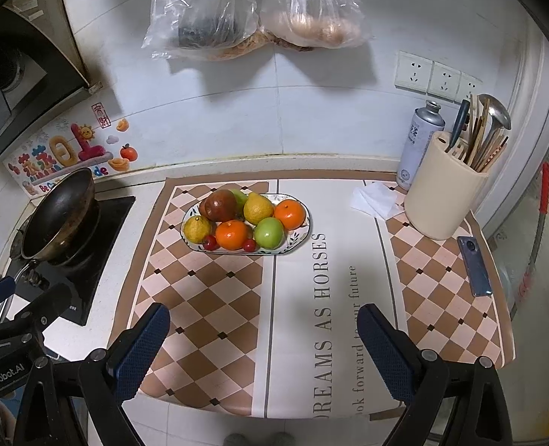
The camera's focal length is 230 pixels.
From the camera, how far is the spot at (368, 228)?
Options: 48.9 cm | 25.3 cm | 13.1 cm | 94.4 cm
48.9 cm
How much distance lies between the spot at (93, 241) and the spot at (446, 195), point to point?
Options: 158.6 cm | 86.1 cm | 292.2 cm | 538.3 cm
86.1 cm
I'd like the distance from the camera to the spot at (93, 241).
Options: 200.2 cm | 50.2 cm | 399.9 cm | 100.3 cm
50.2 cm
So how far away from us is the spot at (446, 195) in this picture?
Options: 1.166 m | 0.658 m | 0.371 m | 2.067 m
0.371 m
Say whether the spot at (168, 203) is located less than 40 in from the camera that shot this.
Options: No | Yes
Yes
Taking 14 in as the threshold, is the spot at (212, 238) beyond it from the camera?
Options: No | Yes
Yes
